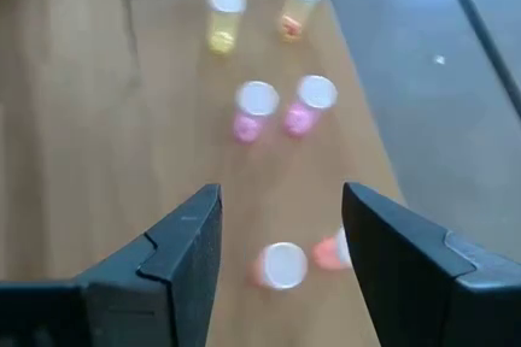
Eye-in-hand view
Input: How far should you strafe to line up with the white cap at 258,95? No need to be exact.
Output: 6 mm left
Input: How far must the jaws travel forward to reach the level of the white cap at 258,95?
A. 327 mm B. 166 mm
Output: B
